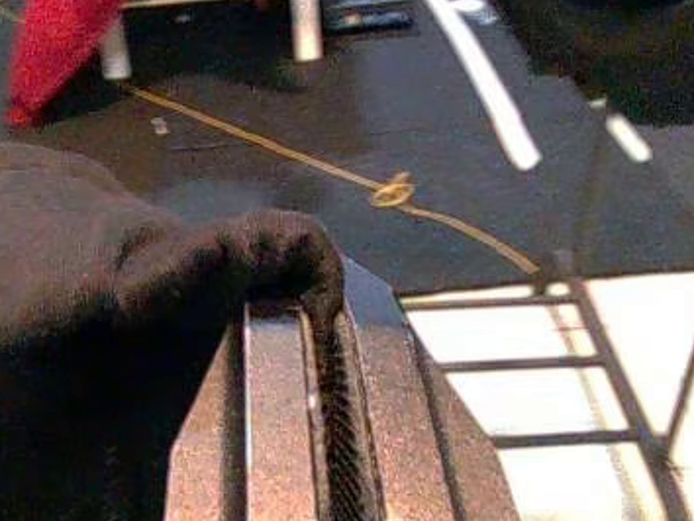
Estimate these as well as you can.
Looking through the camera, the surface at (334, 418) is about eight centimetres away.
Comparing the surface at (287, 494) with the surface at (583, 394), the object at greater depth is the surface at (583, 394).
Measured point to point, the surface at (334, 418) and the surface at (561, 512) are ninety-five centimetres apart.
